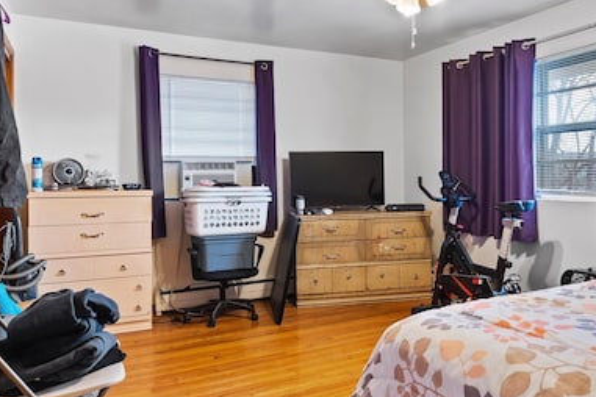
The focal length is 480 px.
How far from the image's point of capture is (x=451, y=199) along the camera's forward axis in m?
3.80

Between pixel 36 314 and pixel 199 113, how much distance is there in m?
2.82

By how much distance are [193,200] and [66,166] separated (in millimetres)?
942

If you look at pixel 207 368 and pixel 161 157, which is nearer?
pixel 207 368

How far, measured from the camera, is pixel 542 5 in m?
3.21

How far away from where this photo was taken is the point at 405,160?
5.11 m

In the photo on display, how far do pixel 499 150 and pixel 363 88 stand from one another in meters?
1.76

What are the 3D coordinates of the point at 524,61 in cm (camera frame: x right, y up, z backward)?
(175, 106, -341)

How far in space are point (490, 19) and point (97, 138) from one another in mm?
3298

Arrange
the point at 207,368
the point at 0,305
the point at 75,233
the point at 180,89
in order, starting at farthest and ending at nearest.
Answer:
the point at 180,89 → the point at 75,233 → the point at 207,368 → the point at 0,305

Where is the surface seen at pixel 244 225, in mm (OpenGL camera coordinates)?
(-407, -212, -4044)

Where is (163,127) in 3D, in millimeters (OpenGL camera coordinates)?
(-1125, 626, -4327)

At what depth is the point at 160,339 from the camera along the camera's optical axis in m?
3.67

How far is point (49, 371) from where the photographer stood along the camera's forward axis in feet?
5.91

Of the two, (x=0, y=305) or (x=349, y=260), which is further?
(x=349, y=260)

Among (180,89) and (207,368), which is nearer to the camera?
(207,368)

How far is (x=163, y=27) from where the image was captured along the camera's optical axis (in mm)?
4088

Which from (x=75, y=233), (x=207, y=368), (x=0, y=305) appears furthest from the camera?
(x=75, y=233)

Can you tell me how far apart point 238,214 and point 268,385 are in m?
1.59

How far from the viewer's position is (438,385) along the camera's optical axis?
1.25 metres

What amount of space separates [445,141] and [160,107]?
2551 millimetres

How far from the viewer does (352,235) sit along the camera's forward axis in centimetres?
430

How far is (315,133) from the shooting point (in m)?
4.79
